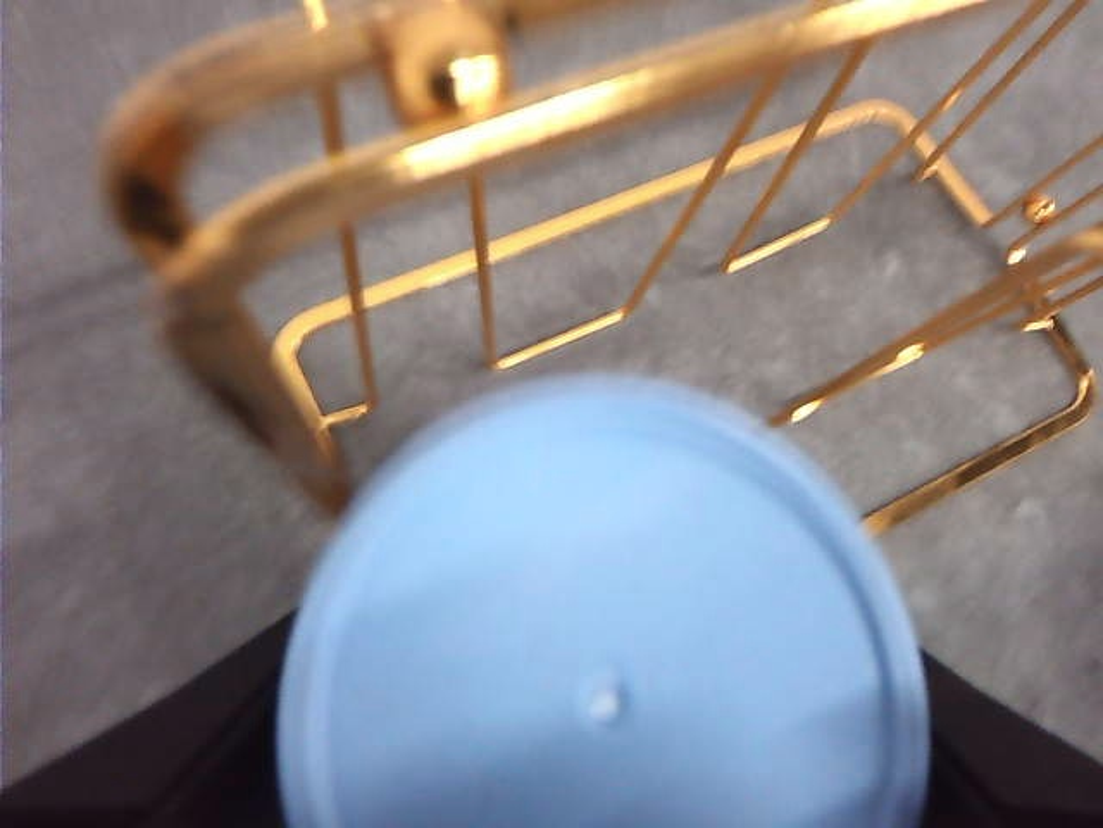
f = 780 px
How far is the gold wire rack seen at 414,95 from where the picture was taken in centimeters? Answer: ~9.7 cm.
